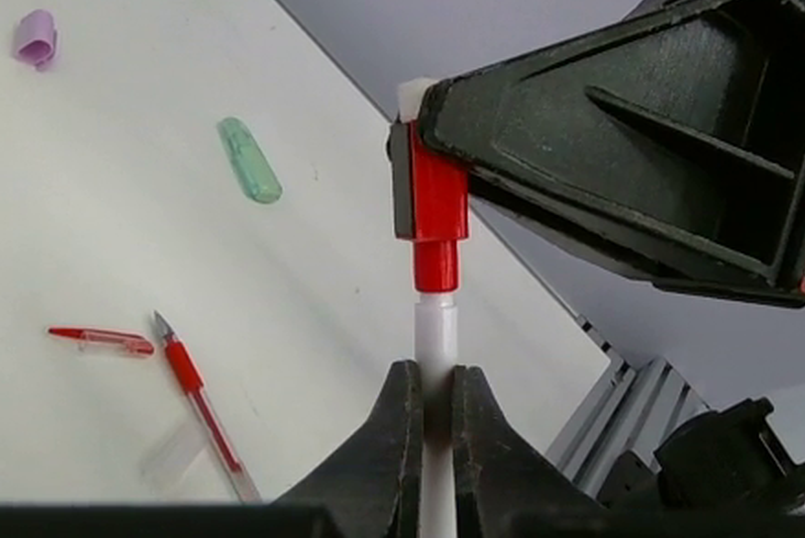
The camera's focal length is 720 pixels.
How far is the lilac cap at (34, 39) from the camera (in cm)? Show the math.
True span ≈ 4.0 cm
Opposite edges: (34, 10), (34, 67)
Span in the image = 67 - 10 = 57 px
Distance = focal length * true span / span in the image = 720 * 4.0 / 57 = 50.5 cm
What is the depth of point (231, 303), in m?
0.450
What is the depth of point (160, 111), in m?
0.529
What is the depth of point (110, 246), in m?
0.419
